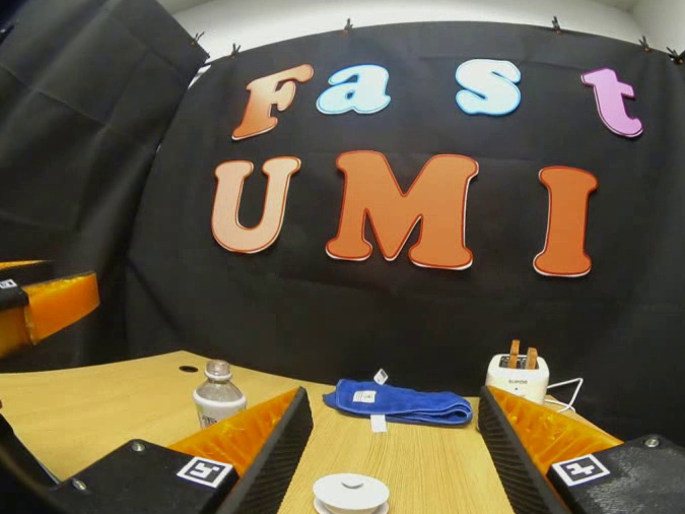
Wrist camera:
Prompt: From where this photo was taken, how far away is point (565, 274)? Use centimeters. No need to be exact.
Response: I'd estimate 59 centimeters.

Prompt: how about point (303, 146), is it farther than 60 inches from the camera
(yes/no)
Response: No.

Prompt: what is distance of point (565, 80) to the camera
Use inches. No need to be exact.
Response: Roughly 25 inches.

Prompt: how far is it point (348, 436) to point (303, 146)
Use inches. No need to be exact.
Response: About 31 inches, straight-line.

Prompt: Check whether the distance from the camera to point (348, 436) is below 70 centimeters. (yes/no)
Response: Yes.

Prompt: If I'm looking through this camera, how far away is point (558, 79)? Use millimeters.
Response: Depth: 644 millimeters.

